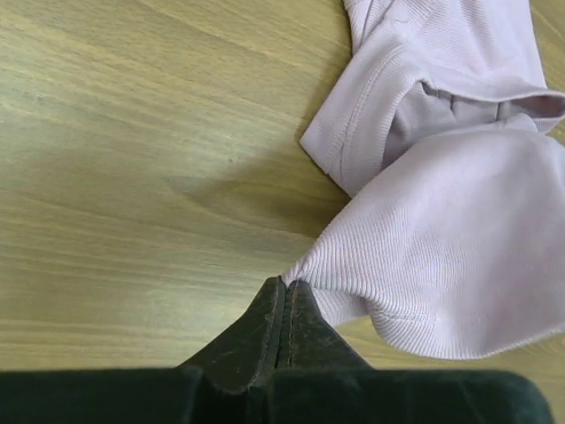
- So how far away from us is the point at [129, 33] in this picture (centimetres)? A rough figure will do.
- 22 cm
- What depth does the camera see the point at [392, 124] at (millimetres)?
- 268 mm
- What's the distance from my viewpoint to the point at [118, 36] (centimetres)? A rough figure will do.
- 22 cm
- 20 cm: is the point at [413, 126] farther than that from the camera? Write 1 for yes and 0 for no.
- 1
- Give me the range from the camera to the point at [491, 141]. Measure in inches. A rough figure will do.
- 8 in
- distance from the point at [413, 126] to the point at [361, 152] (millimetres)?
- 40 mm
